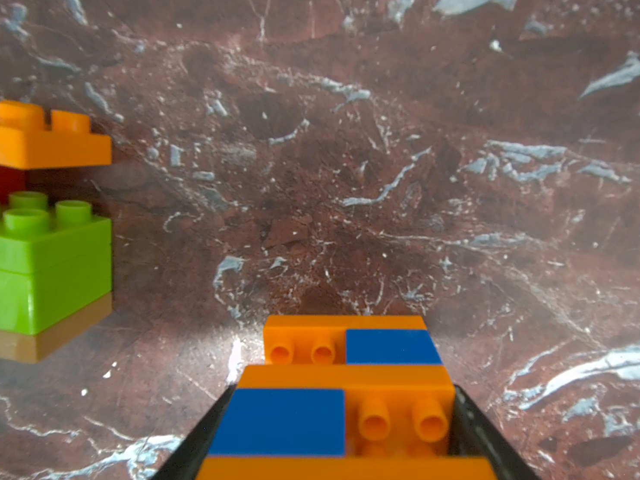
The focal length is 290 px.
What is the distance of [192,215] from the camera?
0.117 metres

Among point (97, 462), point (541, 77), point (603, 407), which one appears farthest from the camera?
point (97, 462)

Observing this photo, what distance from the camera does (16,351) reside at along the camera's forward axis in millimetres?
100

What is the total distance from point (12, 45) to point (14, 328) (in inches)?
3.49

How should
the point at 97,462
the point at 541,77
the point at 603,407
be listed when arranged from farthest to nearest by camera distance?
the point at 97,462 > the point at 603,407 > the point at 541,77

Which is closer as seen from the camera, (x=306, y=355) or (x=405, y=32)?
(x=405, y=32)

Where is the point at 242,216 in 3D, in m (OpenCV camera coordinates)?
(-0.029, -0.009, 0.115)

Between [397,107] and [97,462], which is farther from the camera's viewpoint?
[97,462]

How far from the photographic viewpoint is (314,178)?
109mm

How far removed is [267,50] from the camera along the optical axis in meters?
0.099

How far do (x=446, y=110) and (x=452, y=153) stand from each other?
14 millimetres

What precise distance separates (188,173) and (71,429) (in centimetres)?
13.2

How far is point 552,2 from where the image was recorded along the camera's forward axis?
0.087 meters

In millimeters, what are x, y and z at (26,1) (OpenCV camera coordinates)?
(-97, -74, 103)

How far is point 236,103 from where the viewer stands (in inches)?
4.12

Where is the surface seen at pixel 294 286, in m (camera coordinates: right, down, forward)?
(-0.010, 0.018, 0.121)

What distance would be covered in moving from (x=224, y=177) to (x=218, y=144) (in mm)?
11

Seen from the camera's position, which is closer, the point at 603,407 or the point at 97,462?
the point at 603,407

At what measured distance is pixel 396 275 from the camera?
0.379ft

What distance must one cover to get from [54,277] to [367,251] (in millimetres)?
104

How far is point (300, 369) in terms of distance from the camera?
9.2cm

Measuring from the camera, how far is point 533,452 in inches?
5.20

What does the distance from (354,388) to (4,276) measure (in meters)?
0.107
